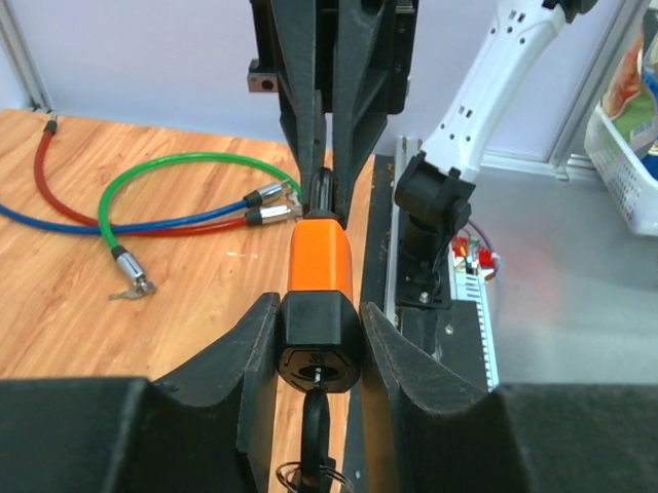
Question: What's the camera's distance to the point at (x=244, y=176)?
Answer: That's 732 millimetres.

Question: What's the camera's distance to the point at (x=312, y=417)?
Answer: That's 107 millimetres.

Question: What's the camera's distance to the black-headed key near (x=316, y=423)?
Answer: That's 107 millimetres.

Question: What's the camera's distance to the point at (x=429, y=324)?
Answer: That's 540 millimetres.

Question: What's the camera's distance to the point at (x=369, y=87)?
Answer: That's 189 millimetres.

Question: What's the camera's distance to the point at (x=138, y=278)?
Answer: That's 541 millimetres.

